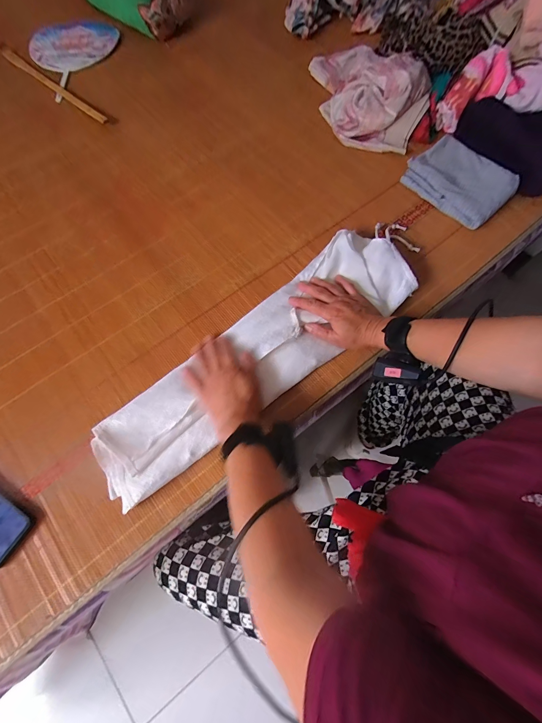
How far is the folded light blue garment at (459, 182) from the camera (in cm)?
60.4
